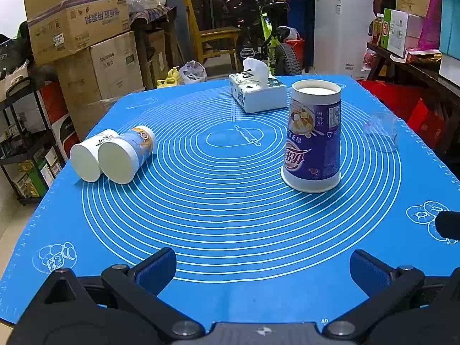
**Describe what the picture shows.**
A black gripper faces a table covered by a blue mat with white rings, holding paper cups and a tissue box, with cardboard boxes and a chair in the cluttered room behind.

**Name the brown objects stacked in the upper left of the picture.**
They are cardboard boxes.

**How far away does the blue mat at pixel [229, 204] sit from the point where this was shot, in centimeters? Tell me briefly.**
Roughly 31 cm from the viewpoint.

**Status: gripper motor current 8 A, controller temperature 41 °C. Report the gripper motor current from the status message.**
The gripper motor current is 8 A.

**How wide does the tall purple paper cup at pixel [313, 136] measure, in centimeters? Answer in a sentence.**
I'd estimate 6 cm.

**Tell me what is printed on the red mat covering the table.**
The mat is blue rather than red, and it is printed with white concentric rings and small drawings.

